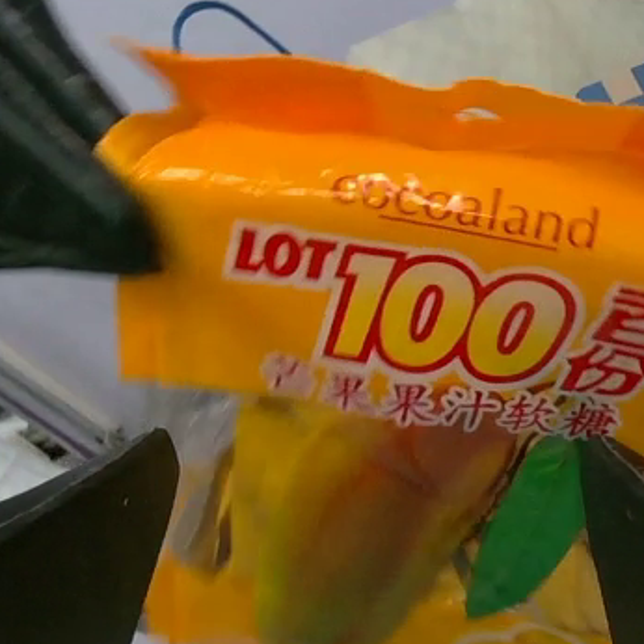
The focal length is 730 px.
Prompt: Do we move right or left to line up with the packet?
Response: right

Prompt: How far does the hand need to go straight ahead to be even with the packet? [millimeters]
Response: 7mm

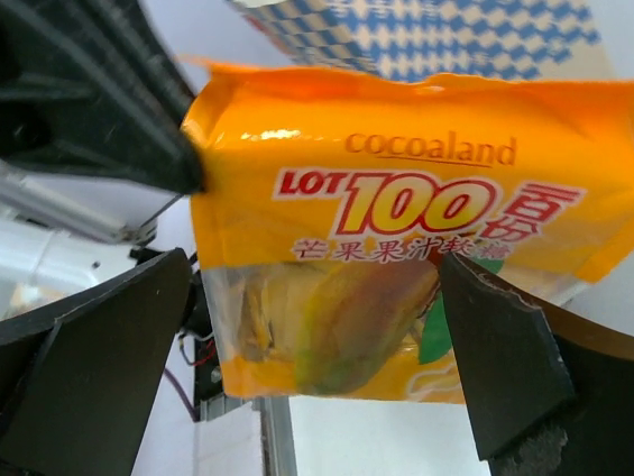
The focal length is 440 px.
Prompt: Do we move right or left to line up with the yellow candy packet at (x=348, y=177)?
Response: right

